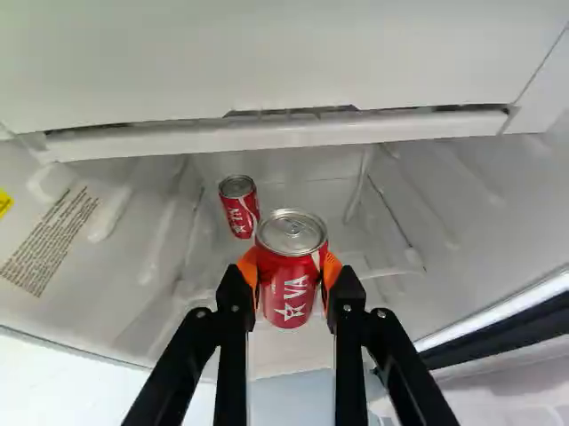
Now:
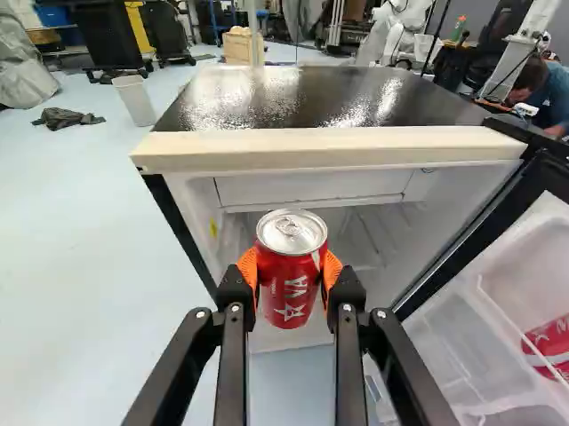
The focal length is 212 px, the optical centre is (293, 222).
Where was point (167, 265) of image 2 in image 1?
hidden
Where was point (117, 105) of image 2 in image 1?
hidden
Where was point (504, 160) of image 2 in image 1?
out of view
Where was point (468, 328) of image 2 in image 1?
out of view
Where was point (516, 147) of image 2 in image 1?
out of view
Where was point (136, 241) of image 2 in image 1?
hidden
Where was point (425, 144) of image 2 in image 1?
out of view
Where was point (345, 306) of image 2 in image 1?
on the gripper
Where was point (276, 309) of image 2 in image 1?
moved
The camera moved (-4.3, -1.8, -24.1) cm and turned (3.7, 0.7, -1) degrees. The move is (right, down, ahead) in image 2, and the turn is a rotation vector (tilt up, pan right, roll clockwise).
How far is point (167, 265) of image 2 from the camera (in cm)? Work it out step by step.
Same point in image 1: hidden, so can't triangulate
Depth by eye ≈ 102.1 cm
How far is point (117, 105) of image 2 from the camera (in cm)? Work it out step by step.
Same point in image 1: hidden, so can't triangulate
Depth by eye ≈ 244.7 cm
